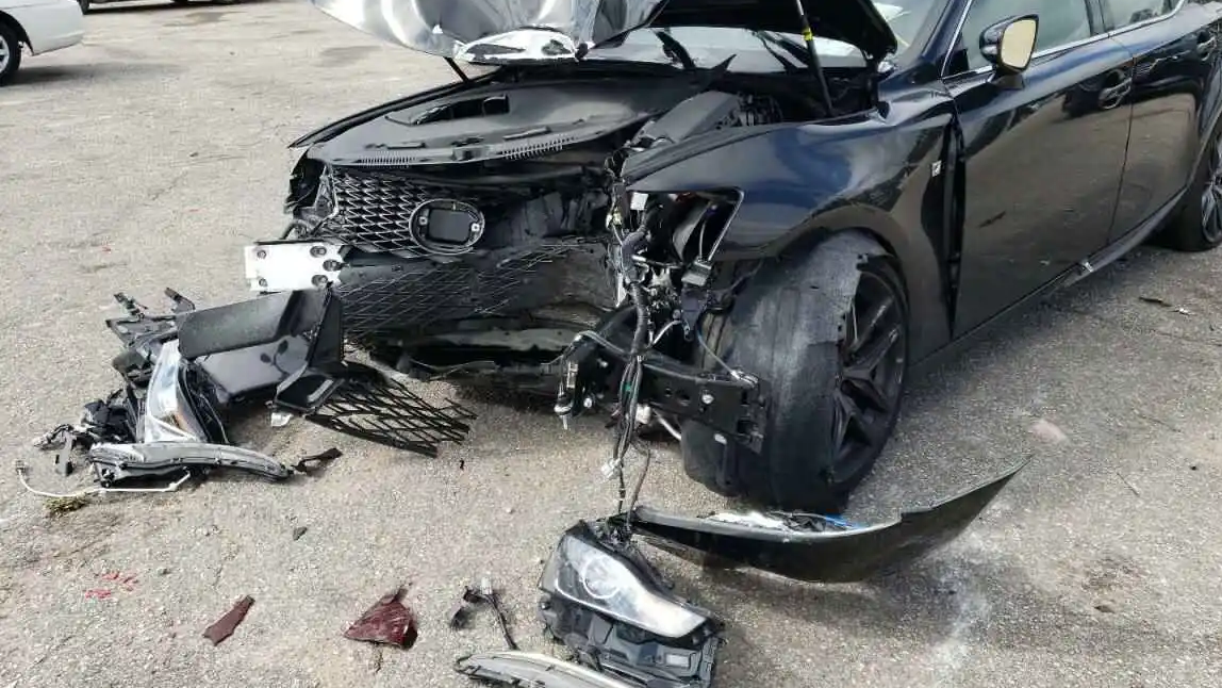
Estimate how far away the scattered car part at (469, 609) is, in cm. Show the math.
Edges: (448, 623), (519, 647)
Real size ≈ 19.3 cm
Apparent size = √((519 - 448)² + (647 - 623)²) = 75 px
Focal length ≈ 1090 px
Distance from the camera = focal length × real size / apparent size = 1090 × 19.3 / 75 = 280.5 cm
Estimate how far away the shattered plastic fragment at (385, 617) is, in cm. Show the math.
Edges: (344, 632), (418, 632)
Real size ≈ 18.6 cm
Apparent size = 418 - 344 = 74 px
Distance from the camera = focal length × real size / apparent size = 1090 × 18.6 / 74 = 274.0 cm
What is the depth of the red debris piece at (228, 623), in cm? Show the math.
Edges: (208, 641), (254, 599)
Real size ≈ 15.9 cm
Apparent size = √((254 - 208)² + (641 - 599)²) = 62 px
Distance from the camera = focal length × real size / apparent size = 1090 × 15.9 / 62 = 279.5 cm
